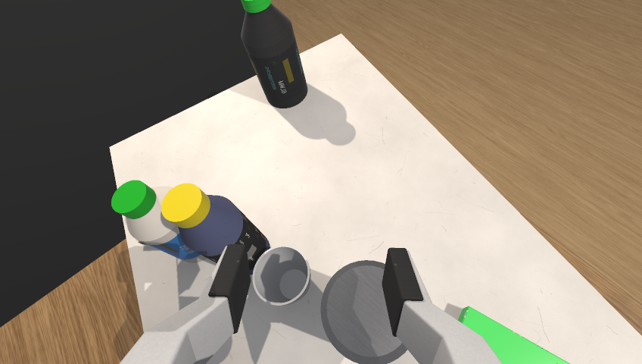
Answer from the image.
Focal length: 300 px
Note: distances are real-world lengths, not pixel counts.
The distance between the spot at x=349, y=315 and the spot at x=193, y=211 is 12.4 cm.
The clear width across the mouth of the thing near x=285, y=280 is 4.7 cm.
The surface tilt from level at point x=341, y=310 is 0 degrees.
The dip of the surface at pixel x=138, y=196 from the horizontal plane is 0 degrees.
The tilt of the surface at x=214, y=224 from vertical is 24 degrees.
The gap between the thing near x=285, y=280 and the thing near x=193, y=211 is 1.3 cm.
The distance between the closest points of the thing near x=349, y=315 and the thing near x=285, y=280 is 3.0 cm.
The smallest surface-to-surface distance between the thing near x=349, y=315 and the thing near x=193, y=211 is 9.3 cm.
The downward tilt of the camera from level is 60 degrees.
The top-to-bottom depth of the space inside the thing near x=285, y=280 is 4.9 cm.
